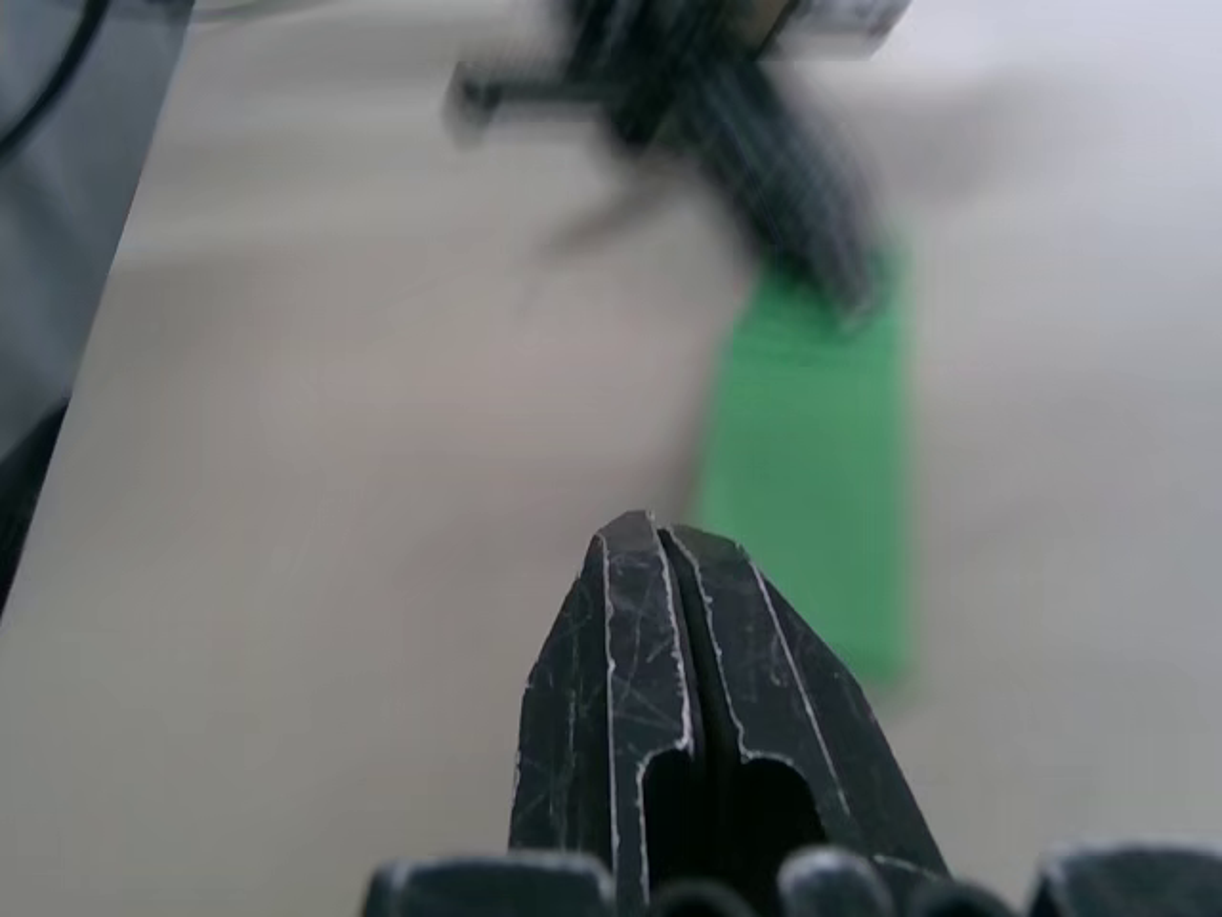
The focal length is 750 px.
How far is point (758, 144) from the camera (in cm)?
16.9
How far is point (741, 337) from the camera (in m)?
0.170
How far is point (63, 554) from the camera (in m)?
0.149
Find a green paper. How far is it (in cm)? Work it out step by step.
Position in the image: (837, 425)
Edge pixels: (701, 475), (904, 475)
Apparent span = 904 - 701 = 203 px
Real span ~ 3.9 cm
Distance from the camera = focal length * real span / apparent span = 750 * 3.9 / 203 = 14.4 cm
